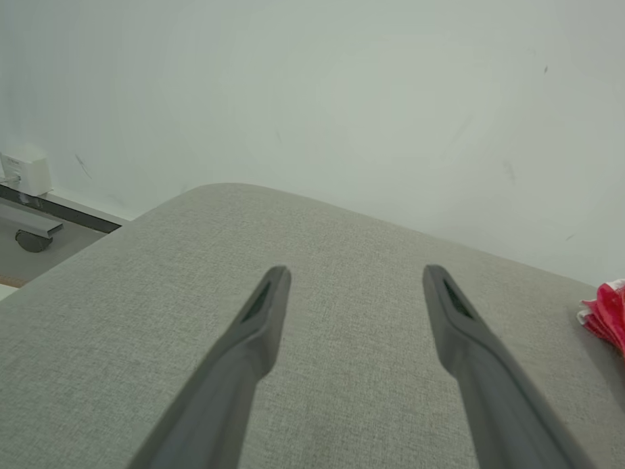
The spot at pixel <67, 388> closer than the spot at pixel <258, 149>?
Yes
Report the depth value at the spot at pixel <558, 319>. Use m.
0.301m
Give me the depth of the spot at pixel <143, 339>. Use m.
0.227m
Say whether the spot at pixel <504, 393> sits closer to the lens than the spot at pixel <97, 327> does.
Yes
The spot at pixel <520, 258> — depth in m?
0.619m
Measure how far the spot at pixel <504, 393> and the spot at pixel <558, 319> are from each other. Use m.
0.325m
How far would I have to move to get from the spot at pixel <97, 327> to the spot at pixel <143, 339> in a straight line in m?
0.035m
